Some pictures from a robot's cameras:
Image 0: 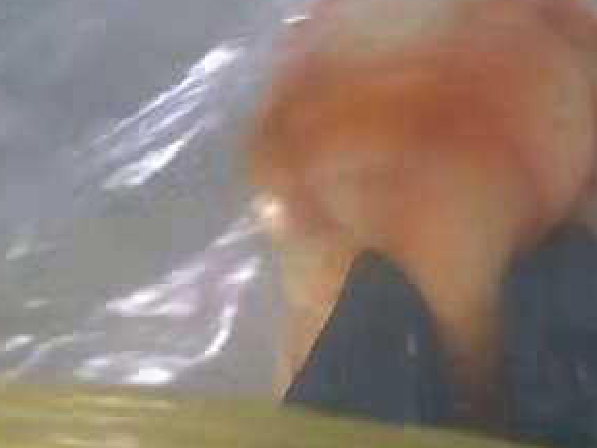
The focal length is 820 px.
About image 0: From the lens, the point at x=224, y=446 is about 8.8 cm away.
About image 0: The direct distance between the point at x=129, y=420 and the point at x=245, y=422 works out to 1.5 cm.
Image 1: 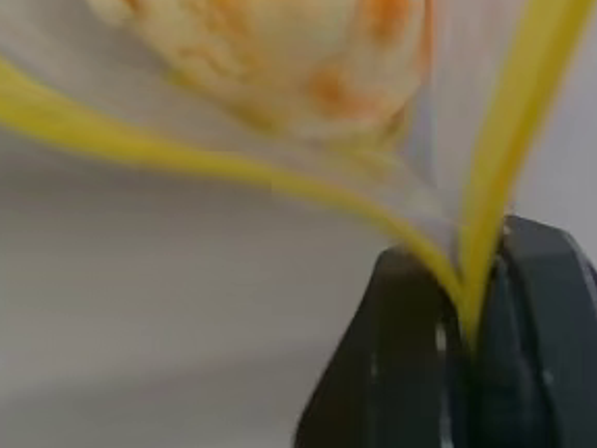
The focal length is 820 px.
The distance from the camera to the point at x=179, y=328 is 11.7 cm.
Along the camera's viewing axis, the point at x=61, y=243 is 11.3 cm out.
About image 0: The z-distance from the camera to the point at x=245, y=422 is 9.0 cm.
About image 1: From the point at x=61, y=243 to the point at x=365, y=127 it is 4.7 cm.
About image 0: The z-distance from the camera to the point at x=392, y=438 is 8.4 cm.
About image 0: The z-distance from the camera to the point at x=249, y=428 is 8.9 cm.
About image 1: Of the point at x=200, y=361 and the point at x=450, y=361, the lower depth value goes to the point at x=450, y=361.
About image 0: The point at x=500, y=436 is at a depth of 8.7 cm.
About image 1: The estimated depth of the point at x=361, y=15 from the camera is 11.5 cm.
